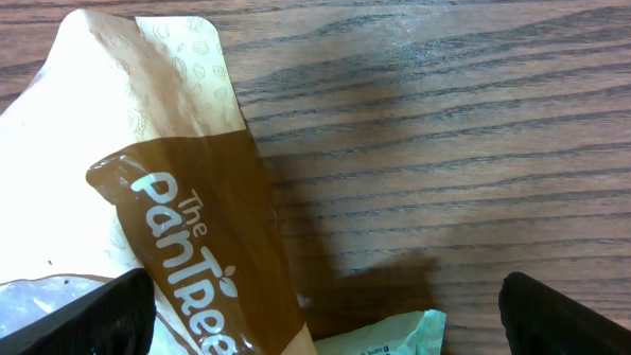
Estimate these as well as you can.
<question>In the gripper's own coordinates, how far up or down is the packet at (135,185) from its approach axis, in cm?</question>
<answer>2.9 cm up</answer>
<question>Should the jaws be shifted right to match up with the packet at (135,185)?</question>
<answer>nope</answer>
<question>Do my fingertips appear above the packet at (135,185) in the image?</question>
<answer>nope</answer>
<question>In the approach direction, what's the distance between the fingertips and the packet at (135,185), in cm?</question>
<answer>0.6 cm</answer>
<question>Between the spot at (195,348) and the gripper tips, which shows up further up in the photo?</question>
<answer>the gripper tips</answer>
